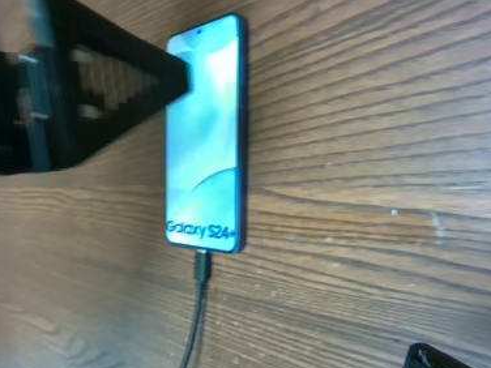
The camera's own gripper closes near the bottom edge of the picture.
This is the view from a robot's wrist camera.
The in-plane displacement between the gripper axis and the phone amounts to 0.4cm to the right and 0.9cm up.
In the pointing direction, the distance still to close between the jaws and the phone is 22.1cm.
